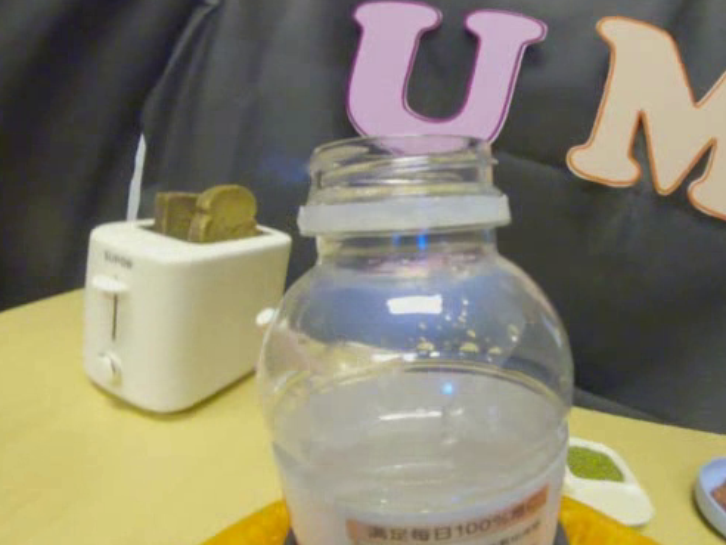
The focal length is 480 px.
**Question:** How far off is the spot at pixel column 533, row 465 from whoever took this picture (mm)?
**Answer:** 80 mm

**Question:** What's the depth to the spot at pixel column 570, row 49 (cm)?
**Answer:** 61.6 cm

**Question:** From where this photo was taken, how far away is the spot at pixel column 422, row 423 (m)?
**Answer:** 0.080 m

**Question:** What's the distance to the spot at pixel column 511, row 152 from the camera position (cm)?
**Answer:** 67.4 cm

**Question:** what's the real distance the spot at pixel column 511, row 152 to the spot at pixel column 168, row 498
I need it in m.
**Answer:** 0.651 m

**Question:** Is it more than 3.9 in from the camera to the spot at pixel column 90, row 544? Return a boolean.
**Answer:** True

